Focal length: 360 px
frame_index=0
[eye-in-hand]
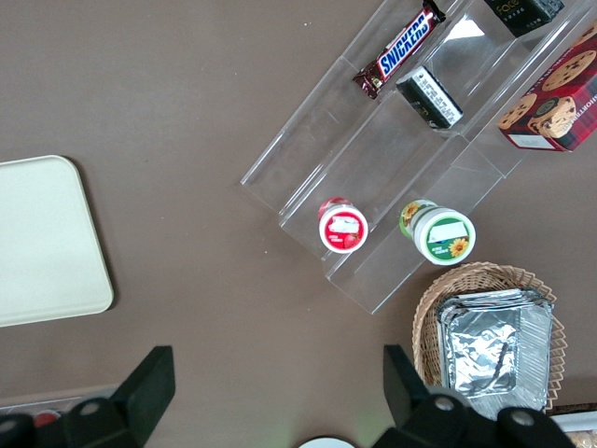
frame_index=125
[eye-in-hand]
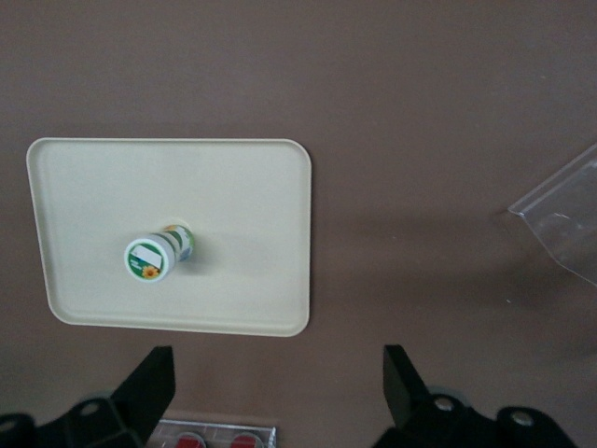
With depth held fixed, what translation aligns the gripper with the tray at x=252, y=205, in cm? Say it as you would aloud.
Six centimetres to the left and four centimetres up
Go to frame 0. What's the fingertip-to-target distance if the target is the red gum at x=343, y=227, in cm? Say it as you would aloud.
Twenty-six centimetres
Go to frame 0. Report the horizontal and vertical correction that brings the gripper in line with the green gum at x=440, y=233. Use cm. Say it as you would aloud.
Fourteen centimetres to the right and two centimetres up
